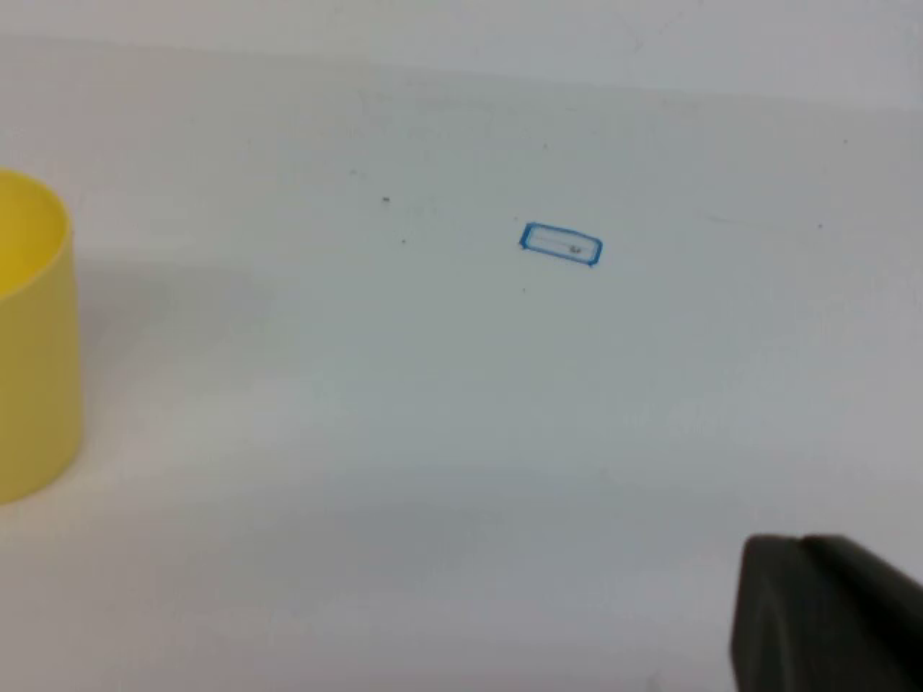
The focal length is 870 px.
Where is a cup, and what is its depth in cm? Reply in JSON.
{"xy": [31, 339], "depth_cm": 24.4}
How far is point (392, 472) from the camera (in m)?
0.310
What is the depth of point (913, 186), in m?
0.501
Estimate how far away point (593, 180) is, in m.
0.467
